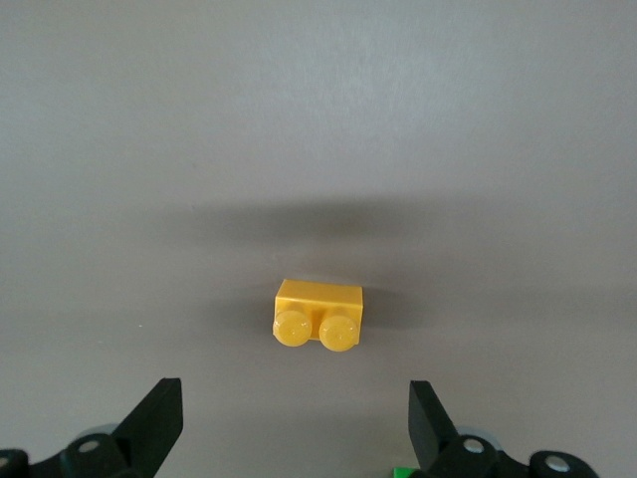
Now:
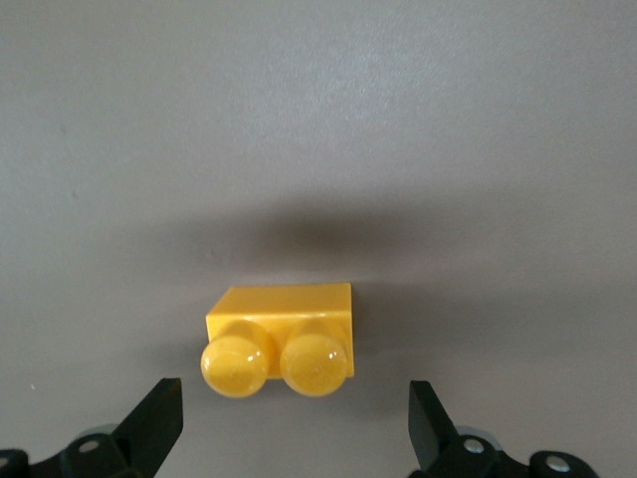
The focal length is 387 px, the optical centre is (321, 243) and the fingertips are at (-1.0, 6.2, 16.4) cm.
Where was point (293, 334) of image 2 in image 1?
[327, 314]
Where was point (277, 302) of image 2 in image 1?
[316, 293]
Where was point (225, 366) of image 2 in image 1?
[288, 327]
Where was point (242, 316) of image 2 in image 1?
[296, 299]
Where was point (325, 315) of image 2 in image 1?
[346, 305]
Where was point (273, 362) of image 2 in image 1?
[315, 328]
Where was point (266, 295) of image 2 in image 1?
[308, 288]
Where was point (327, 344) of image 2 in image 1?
[347, 322]
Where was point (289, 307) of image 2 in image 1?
[324, 297]
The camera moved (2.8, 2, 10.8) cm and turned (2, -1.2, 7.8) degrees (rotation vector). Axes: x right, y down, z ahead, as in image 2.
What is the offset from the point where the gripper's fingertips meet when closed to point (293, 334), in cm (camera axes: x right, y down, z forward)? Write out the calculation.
In image 1: (327, 314)
Lens distortion: small
Corrected for the turn = (327, 314) rotated by (-2, 1.2, -7.8) degrees = (346, 326)
Shift in x = 346 - 293 = 53 px
Pixels from centre = 346 - 321 = 25 px
Depth = (focal length × move right - pixels from centre × move ahead) / shift = (387 × 2.8 - 25 × 10.8) / 53 = (1083.6 - 270) / 53 = 813.6 / 53 = 15.4 cm
Right of the camera = (x - centre x) × depth / focal length = (293 - 321) × 15.4 / 387 = -1.1 cm
Down from the camera = (y - centre y) × depth / focal length = (334 - 243) × 15.4 / 387 = 3.6 cm
From the fingertips = (right, down, depth) - fingertips = (-1.1, 3.6, 15.4) - (-1.0, 6.2, 16.4) = (-0.1, -2.6, -1.0) cm
Would the fingertips close on that exact spot? no
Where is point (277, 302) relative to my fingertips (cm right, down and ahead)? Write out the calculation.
In image 1: (316, 293)
Lens distortion: small
Corrected for the turn = (316, 293) rotated by (-2, 1.2, -7.8) degrees = (332, 306)
Shift in x = 332 - 277 = 55 px
Pixels from centre = 332 - 321 = 11 px
Depth = (focal length × move right - pixels from centre × move ahead) / shift = (387 × 2.8 - 11 × 10.8) / 55 = (1083.6 - 118.8) / 55 = 964.8 / 55 = 17.5 cm
Right of the camera = (x - centre x) × depth / focal length = (277 - 321) × 17.5 / 387 = -2.0 cm
Down from the camera = (y - centre y) × depth / focal length = (302 - 243) × 17.5 / 387 = 2.7 cm
From the fingertips = (right, down, depth) - fingertips = (-2.0, 2.7, 17.5) - (-1.0, 6.2, 16.4) = (-1.0, -3.5, 1.1) cm
Would the fingertips close on that exact spot? no
